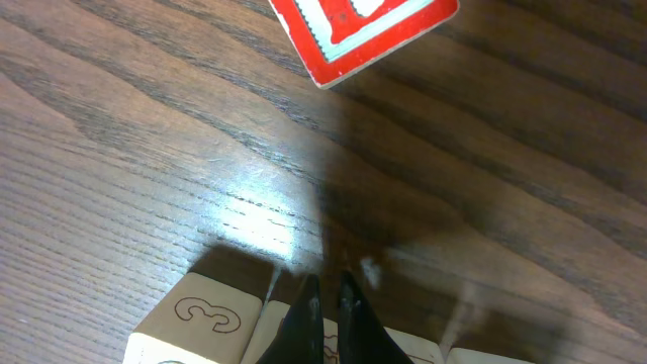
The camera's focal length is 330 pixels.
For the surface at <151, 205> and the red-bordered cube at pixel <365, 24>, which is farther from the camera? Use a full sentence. Of the pair the surface at <151, 205> and the red-bordered cube at pixel <365, 24>, the one farther out is the surface at <151, 205>.
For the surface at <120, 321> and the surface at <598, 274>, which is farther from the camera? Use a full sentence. Of the pair the surface at <120, 321> and the surface at <598, 274>, the one farther out is the surface at <120, 321>.
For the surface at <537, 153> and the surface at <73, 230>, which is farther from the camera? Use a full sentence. Of the pair the surface at <537, 153> and the surface at <73, 230>, the one farther out is the surface at <73, 230>.
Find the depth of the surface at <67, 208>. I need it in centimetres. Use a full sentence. From where the picture was taken, the surface at <67, 208> is about 11.4 centimeters away.
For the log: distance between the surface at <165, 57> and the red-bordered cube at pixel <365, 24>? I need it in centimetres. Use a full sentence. The real-world distance between the surface at <165, 57> and the red-bordered cube at pixel <365, 24> is approximately 6.6 centimeters.
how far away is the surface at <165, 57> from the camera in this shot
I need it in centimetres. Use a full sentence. The surface at <165, 57> appears at a camera distance of 9.7 centimeters.
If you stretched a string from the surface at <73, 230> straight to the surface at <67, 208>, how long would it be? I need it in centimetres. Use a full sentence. Between the surface at <73, 230> and the surface at <67, 208>, the distance is 0.8 centimeters.
